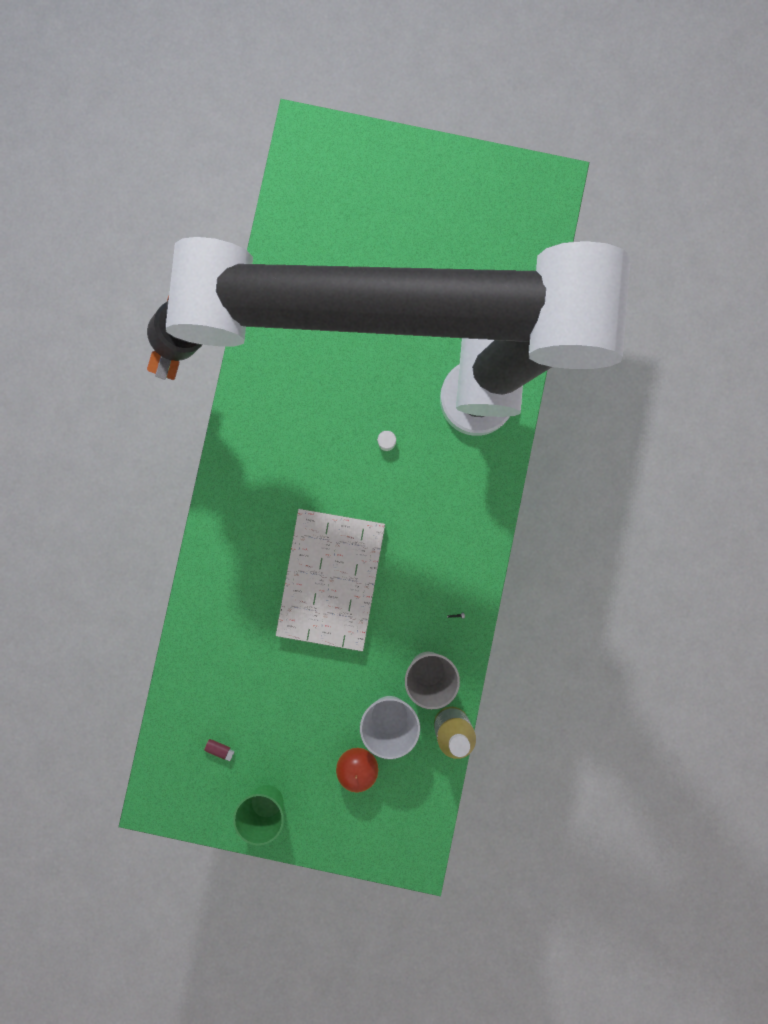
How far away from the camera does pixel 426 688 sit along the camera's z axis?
1.225 meters

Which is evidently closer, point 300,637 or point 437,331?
point 437,331

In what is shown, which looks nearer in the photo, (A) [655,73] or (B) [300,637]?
(B) [300,637]

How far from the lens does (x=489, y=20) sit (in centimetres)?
197.4

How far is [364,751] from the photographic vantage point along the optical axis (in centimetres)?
120.4

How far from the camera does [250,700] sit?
4.086ft

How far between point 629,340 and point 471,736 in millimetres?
1222

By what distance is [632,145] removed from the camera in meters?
1.959

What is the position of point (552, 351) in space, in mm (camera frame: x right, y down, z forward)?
(168, -160, 752)

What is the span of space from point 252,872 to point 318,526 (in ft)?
3.631

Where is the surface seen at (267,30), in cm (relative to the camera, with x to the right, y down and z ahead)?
(-30.5, -125.9, 197.3)

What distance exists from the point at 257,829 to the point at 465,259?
0.993 meters

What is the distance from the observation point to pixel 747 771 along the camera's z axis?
6.190 ft

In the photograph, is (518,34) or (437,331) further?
(518,34)

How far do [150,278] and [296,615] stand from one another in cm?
114.9

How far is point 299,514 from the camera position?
4.041 ft

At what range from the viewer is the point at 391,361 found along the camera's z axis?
4.170 ft
